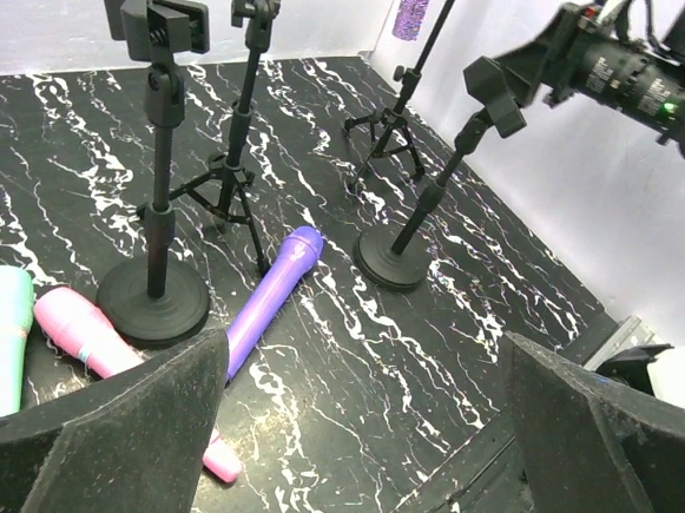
The gripper needs to line up with the pink microphone located at <68, 319>; what side-to-side move does that take? Answer in cm. Return JSON. Positive means right.
Answer:
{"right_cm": -26.4}
fingertips to the tripod stand located at <226, 170>, forward component along the gripper's pointing direction only? Answer in cm. Return JSON.
Answer:
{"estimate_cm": 34.0}
30 cm forward along the gripper axis — would that still leave it short of the pink microphone located at <68, 319>? Return JSON.
Answer:
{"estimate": false}
